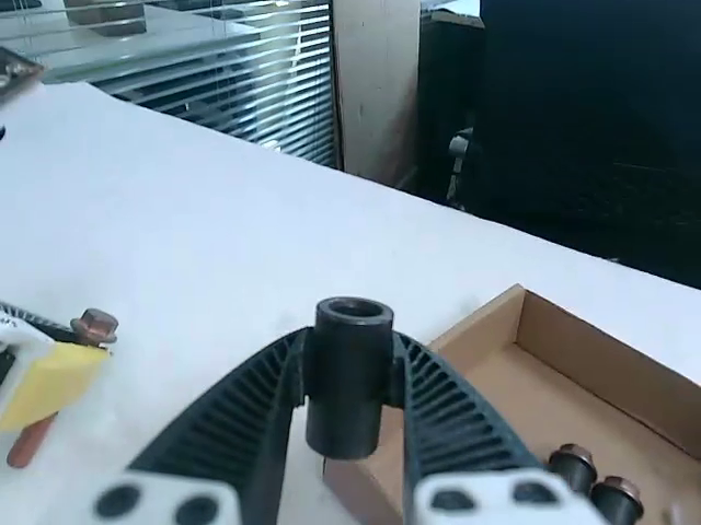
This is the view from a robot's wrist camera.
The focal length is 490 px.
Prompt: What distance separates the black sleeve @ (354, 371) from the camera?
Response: Roughly 4.7 inches

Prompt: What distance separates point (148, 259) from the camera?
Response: Roughly 14.8 inches

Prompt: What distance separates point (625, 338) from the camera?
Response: Roughly 13.4 inches

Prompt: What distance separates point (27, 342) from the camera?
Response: Roughly 7.0 inches

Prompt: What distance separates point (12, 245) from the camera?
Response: Roughly 15.0 inches

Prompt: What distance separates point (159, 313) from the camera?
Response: Roughly 13.0 inches

